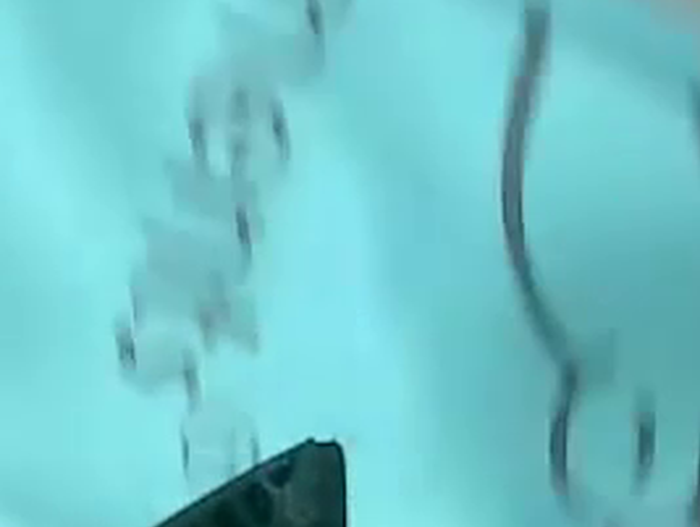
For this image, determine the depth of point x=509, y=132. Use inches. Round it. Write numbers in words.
seven inches

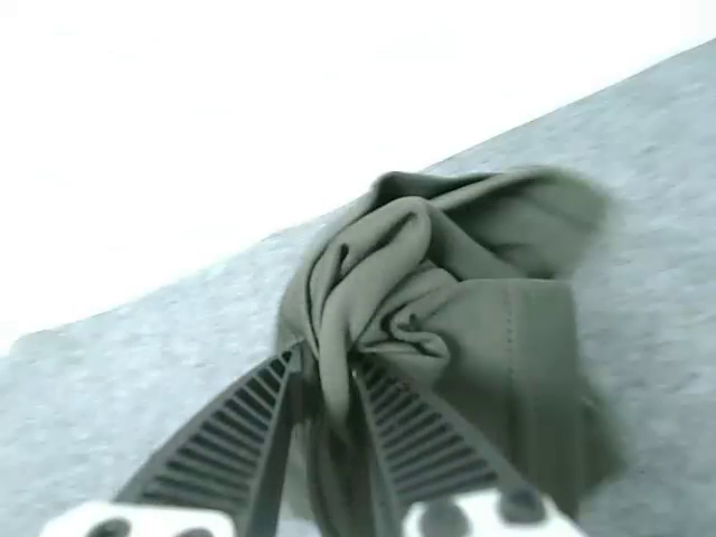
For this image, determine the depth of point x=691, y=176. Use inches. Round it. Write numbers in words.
sixteen inches

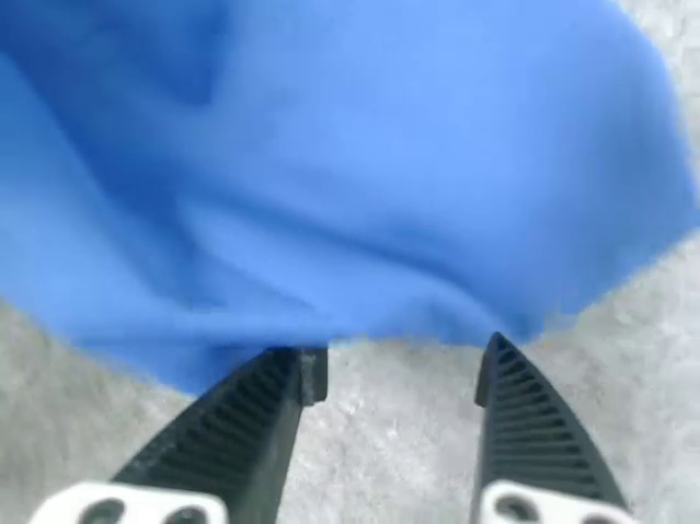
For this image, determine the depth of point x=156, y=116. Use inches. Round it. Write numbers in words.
six inches

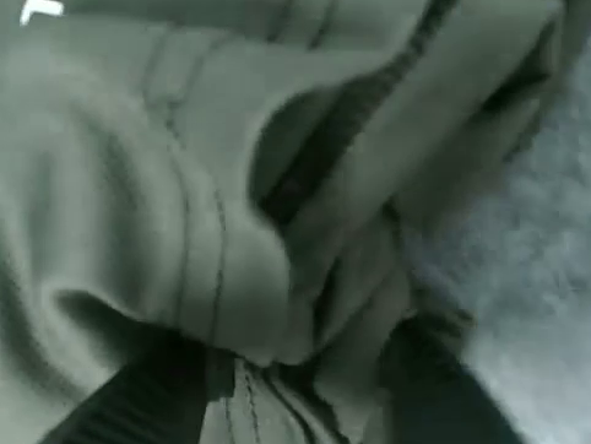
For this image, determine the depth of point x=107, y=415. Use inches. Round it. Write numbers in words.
four inches

